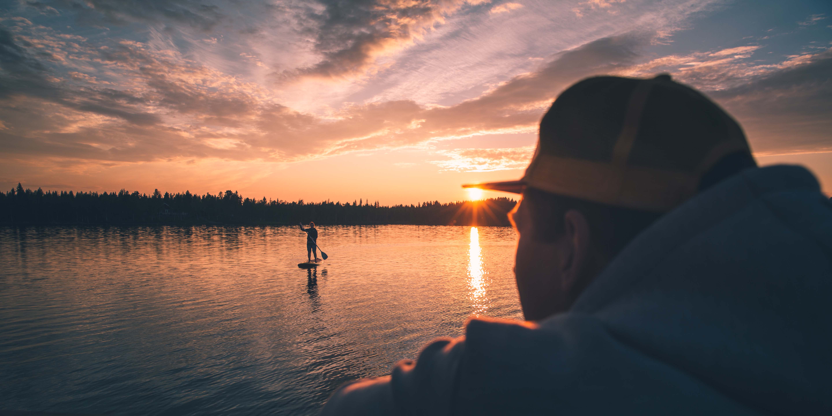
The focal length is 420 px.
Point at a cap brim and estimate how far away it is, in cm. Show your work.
Pixel: (500, 186)
Opposite edges: (463, 185), (525, 186)
Apparent size = sqrt((525 - 463)^2 + (186 - 185)^2) = 62 px
Real size ≈ 6.5 cm
Depth = focal length * real size / apparent size = 420 * 6.5 / 62 = 44.0 cm
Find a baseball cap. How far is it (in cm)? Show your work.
Pixel: (627, 144)
Opposite edges: (463, 186), (740, 129)
Apparent size = sqrt((740 - 463)^2 + (186 - 129)^2) = 283 px
Real size ≈ 20.5 cm
Depth = focal length * real size / apparent size = 420 * 20.5 / 283 = 30.4 cm
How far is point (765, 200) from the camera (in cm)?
25.5
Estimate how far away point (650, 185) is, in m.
0.288
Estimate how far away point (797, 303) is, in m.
0.245
